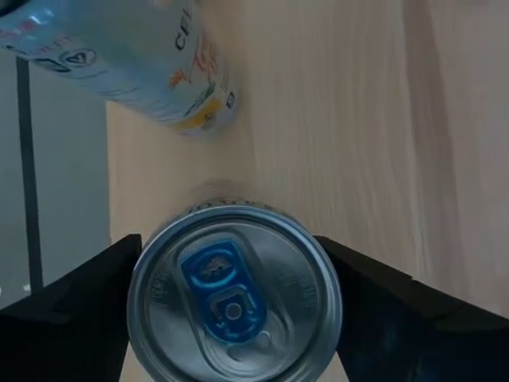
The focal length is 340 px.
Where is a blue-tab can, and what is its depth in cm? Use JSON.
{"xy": [235, 306], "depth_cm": 8.3}
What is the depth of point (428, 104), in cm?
31.1
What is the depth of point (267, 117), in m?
0.213
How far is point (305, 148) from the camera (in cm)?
20.5
